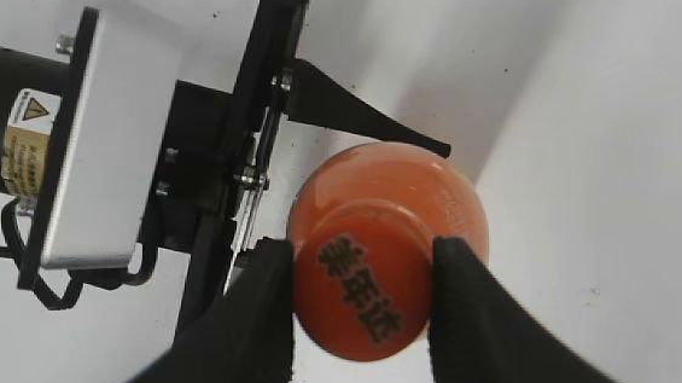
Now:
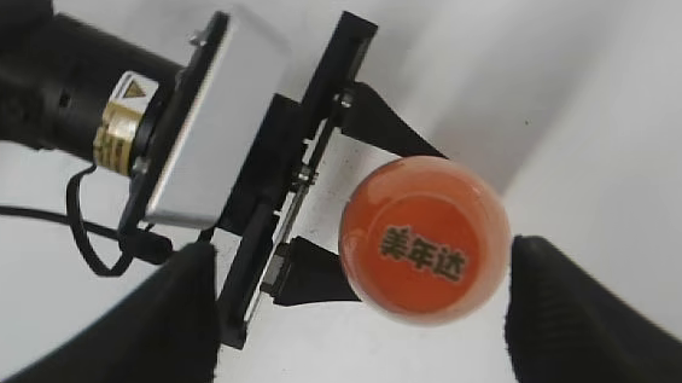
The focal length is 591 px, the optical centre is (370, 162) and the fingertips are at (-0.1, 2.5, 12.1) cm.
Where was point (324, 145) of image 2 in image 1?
[272, 136]
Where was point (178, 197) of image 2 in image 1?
[74, 240]
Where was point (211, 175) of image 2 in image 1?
[116, 208]
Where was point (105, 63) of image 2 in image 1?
out of view
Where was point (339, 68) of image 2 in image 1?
[272, 45]
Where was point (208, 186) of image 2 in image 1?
[110, 222]
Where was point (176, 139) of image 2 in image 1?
[61, 173]
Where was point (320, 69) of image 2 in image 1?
[249, 50]
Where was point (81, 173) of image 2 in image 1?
[11, 203]
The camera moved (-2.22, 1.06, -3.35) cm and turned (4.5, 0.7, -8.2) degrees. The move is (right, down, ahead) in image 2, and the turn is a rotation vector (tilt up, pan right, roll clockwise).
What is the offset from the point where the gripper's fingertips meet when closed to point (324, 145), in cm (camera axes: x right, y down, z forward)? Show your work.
In image 1: (272, 136)
Lens distortion: small
Without the rotation = (272, 136) rotated by (-4.5, -0.7, 8.2) degrees = (266, 168)
Shift in x = 266 − 324 = -58 px
Pixels from centre = 266 − 370 = -104 px
Depth = (focal length × move right − pixels from centre × move ahead) / shift = (591 × (-2.22) − (-104) × (-3.35)) / (-58) = (-1312.02 − 348.4) / (-58) = -1660.42 / (-58) = 28.6 cm
Right of the camera = (x − centre x) × depth / focal length = (324 − 370) × 28.6 / 591 = -2.2 cm
Down from the camera = (y − centre y) × depth / focal length = (145 − 162) × 28.6 / 591 = -0.8 cm
From the fingertips = (right, down, depth) − fingertips = (-2.2, -0.8, 28.6) − (-0.1, 2.5, 12.1) = (-2.1, -3.3, 16.5) cm
Between the fingers? no
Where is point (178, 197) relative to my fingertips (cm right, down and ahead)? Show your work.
In image 1: (74, 240)
Lens distortion: small
Without the rotation = (74, 240) rotated by (-4.5, -0.7, 8.2) degrees = (50, 244)
Shift in x = 50 − 178 = -128 px
Pixels from centre = 50 − 370 = -320 px
Depth = (focal length × move right − pixels from centre × move ahead) / shift = (591 × (-2.22) − (-320) × (-3.35)) / (-128) = (-1312.02 − 1072) / (-128) = -2384.02 / (-128) = 18.6 cm
Right of the camera = (x − centre x) × depth / focal length = (178 − 370) × 18.6 / 591 = -6.0 cm
Down from the camera = (y − centre y) × depth / focal length = (197 − 162) × 18.6 / 591 = 1.1 cm
From the fingertips = (right, down, depth) − fingertips = (-6.0, 1.1, 18.6) − (-0.1, 2.5, 12.1) = (-5.9, -1.4, 6.5) cm
Between the fingers? no
